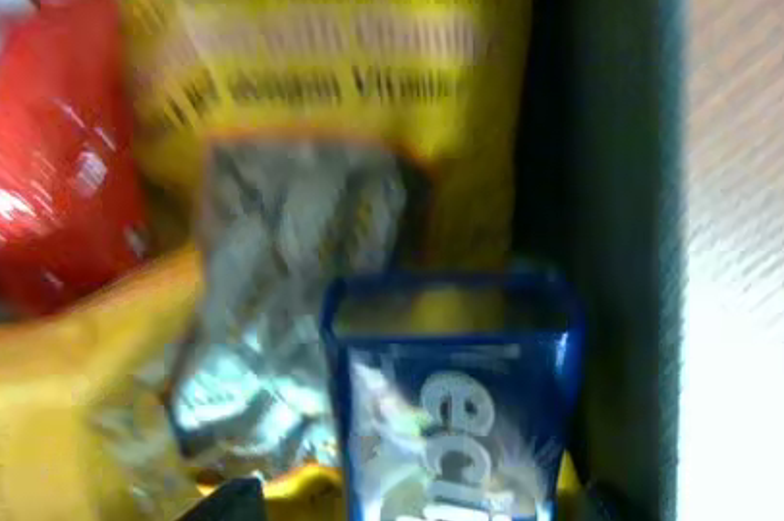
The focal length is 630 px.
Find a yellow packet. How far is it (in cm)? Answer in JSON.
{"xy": [327, 56], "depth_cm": 10.3}
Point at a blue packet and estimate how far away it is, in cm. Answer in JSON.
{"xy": [452, 346], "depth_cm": 8.3}
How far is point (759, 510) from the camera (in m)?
0.165
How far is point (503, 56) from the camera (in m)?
0.114
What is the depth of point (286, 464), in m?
0.134
